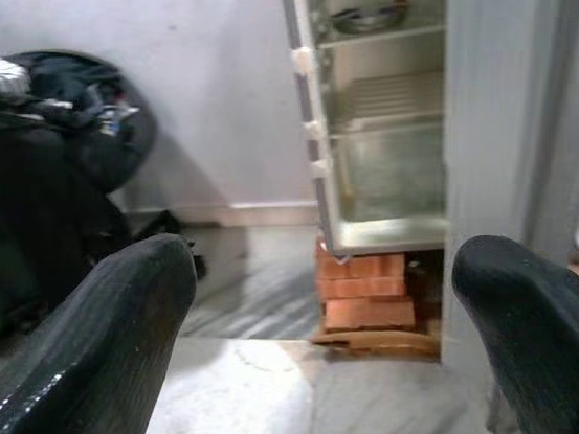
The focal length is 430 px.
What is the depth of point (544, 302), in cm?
7.2
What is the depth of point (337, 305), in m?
1.028
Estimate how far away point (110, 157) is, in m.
0.944
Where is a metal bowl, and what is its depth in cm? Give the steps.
Position in the image: (368, 16)
Edges: (331, 23), (403, 17)
Span in the image = √((403 − 331)² + (23 − 17)²) = 72 px
Actual span ≈ 13.6 cm
Distance = focal length × actual span ÷ span in the image = 430 × 13.6 ÷ 72 = 81.2 cm
